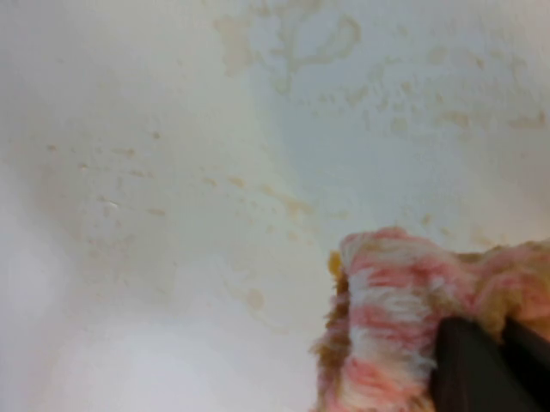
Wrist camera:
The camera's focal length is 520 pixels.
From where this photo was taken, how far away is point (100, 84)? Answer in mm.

290 mm

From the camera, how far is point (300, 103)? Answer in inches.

9.4 in

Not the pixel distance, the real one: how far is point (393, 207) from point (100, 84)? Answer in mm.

175 mm

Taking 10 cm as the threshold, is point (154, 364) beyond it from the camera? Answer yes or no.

yes

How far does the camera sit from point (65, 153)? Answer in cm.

30.0 cm

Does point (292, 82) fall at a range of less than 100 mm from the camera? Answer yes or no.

no

